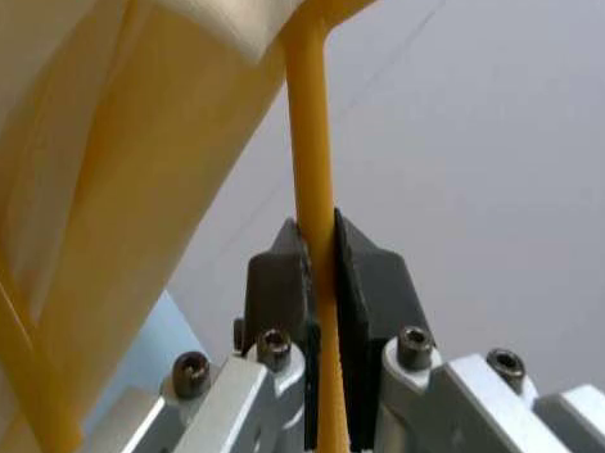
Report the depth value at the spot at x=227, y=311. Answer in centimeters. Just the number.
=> 56.9
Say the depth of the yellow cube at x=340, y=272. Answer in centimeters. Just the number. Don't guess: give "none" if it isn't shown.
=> none
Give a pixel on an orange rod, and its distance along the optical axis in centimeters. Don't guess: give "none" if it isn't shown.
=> x=314, y=211, 12.4 centimetres
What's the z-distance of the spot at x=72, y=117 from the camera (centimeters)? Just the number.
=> 12.1
